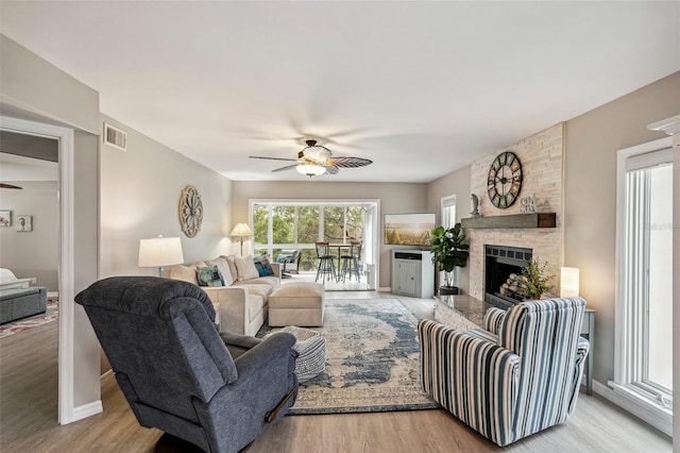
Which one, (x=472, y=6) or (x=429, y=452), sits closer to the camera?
(x=472, y=6)

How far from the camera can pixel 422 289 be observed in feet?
21.4

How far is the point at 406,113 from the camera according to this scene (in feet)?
9.73

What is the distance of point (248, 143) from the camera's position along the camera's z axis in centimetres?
399

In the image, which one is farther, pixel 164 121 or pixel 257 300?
pixel 257 300

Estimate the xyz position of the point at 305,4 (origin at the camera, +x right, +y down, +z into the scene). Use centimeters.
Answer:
(-17, -107, 152)

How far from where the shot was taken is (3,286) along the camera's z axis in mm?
3615

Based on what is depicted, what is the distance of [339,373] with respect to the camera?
121 inches

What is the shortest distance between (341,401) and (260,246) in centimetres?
622

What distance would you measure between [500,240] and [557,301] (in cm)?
249

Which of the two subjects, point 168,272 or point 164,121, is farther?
point 168,272

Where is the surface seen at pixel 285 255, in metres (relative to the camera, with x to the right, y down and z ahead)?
(-1.50, 0.80, 8.59)

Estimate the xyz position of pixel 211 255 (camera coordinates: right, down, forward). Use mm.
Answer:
(-2375, 542, 5828)

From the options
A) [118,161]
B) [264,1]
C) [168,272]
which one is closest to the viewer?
[264,1]

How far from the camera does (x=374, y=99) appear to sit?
2.65 metres

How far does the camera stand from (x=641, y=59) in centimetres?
202

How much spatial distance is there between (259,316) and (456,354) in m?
2.86

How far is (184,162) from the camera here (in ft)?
15.5

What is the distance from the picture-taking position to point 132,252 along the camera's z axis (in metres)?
3.37

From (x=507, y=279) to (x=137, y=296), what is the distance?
452cm

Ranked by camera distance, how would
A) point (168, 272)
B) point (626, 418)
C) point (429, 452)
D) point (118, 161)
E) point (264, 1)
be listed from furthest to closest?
point (168, 272), point (118, 161), point (626, 418), point (429, 452), point (264, 1)

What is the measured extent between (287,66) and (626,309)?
325 cm

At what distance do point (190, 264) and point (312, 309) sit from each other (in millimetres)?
2005
